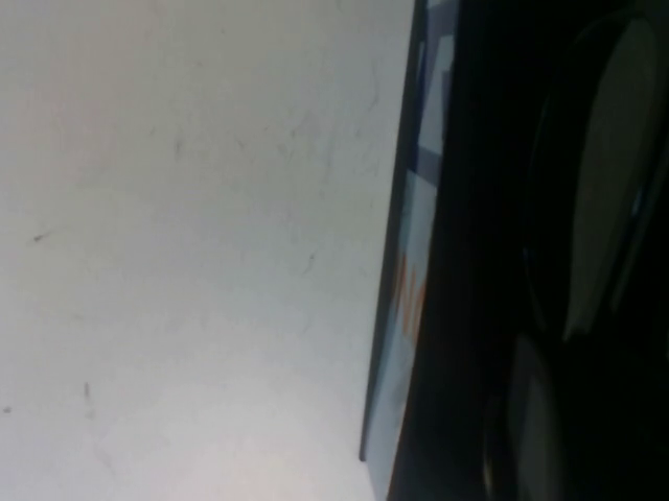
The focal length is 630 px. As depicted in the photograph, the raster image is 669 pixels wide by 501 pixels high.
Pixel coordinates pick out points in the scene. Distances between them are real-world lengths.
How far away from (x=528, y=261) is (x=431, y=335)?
0.092ft

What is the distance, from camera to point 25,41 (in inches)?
6.22

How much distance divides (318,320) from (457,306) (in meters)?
0.051

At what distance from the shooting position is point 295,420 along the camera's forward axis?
0.193m

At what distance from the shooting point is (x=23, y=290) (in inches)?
6.88

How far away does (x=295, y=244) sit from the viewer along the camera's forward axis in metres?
0.178

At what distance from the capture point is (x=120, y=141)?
0.167 meters

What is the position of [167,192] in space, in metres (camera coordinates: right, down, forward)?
(-0.043, -0.018, 0.171)

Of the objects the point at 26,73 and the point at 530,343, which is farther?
the point at 26,73

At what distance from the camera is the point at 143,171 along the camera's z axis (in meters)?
0.169

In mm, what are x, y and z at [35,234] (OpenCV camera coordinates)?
(-78, -6, 171)

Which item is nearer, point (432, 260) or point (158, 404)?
point (432, 260)

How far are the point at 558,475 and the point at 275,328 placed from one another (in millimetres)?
117

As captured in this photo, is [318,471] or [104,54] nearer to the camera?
[104,54]

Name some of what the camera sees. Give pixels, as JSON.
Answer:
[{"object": "clear lens", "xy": [612, 177]}]

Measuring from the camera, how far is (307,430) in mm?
194

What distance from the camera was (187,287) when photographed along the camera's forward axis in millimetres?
179
